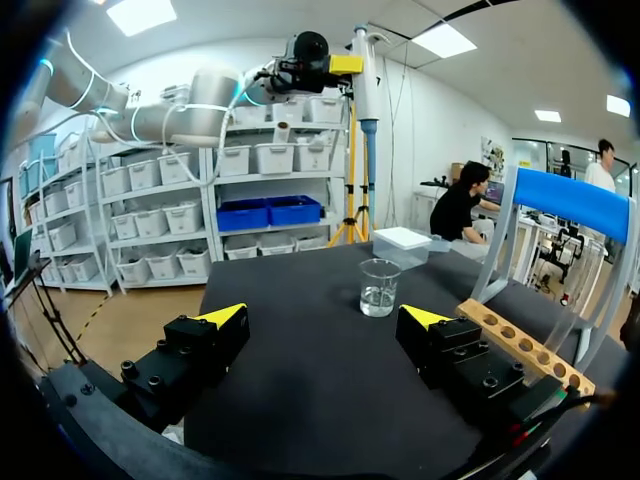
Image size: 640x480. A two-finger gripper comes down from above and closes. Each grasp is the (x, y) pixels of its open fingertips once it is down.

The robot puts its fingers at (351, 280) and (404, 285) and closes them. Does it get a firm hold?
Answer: Yes

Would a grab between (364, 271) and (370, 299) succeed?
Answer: No

